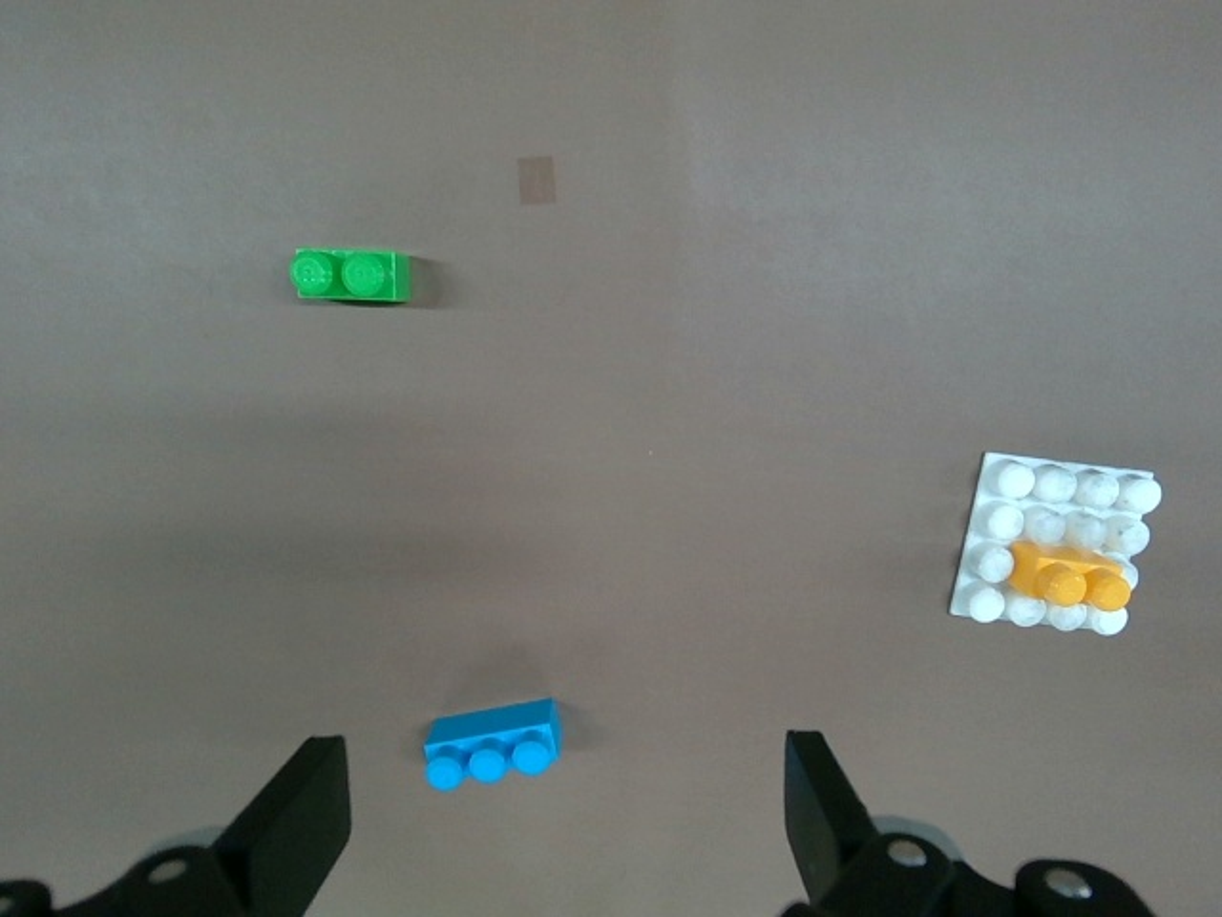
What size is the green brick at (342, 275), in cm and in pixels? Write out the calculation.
Physical span: about 7.1 cm
Edge pixels: (290, 274), (409, 278)
Apparent span = sqrt((409 - 290)^2 + (278 - 274)^2) = 119 px
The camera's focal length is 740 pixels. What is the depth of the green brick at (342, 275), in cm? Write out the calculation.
Depth = focal length * physical span / apparent span = 740 * 7.1 / 119 = 44.2 cm
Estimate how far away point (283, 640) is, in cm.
55.6
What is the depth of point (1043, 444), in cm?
54.0
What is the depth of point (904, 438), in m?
0.536
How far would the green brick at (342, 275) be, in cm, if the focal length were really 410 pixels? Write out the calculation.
Depth = focal length * physical span / apparent span = 410 * 7.1 / 119 = 24.5 cm
